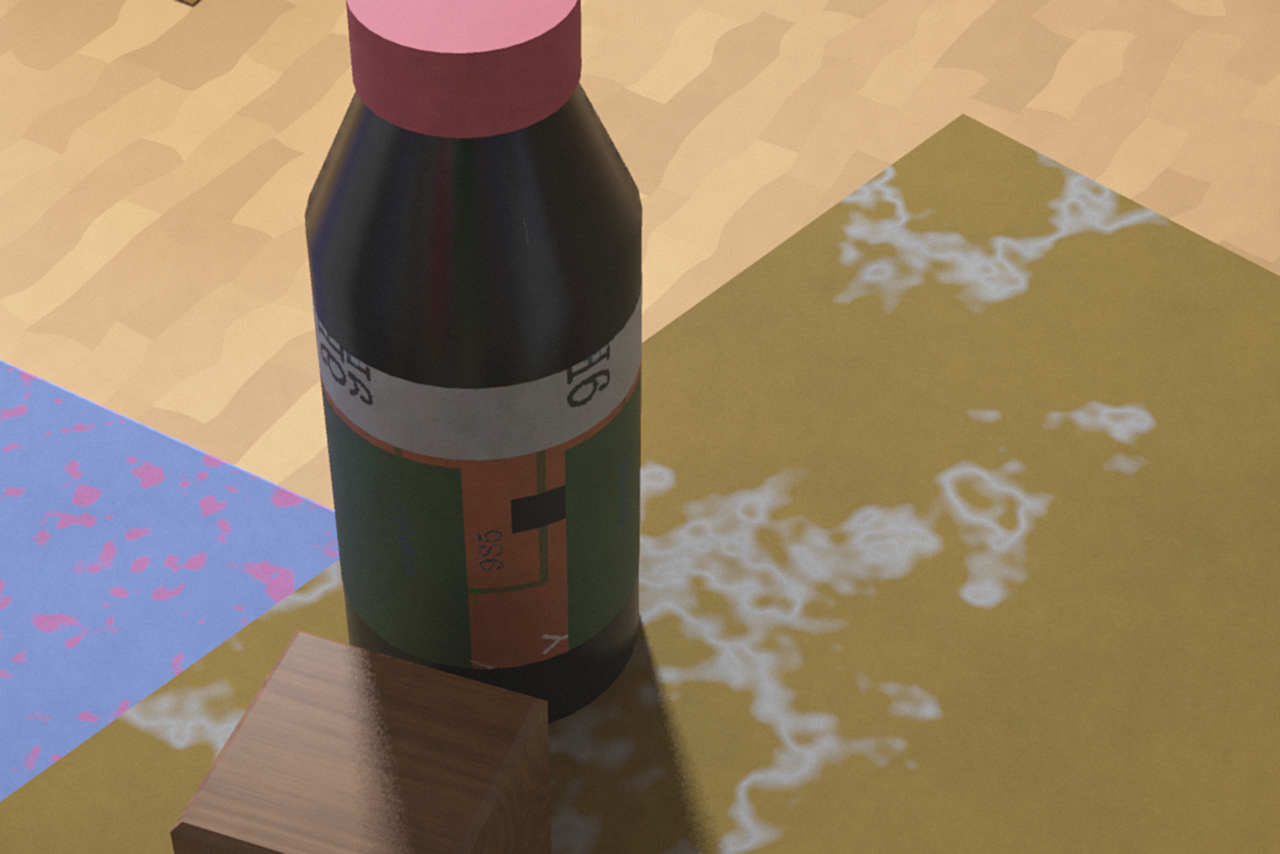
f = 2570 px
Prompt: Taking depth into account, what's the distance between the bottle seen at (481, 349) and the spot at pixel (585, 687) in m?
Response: About 0.075 m apart.

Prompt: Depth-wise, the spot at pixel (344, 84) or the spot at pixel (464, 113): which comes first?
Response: The spot at pixel (464, 113) is closest.

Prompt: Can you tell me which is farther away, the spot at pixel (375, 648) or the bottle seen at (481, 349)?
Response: The spot at pixel (375, 648) is further away.

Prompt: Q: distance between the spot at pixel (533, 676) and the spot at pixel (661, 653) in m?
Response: Looks like 0.027 m.

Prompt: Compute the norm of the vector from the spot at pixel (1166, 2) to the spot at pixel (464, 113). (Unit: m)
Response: Estimated: 1.942 m.

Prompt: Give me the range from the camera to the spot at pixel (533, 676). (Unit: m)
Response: Roughly 0.386 m.

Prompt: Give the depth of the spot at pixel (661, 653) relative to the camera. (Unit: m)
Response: About 0.405 m.

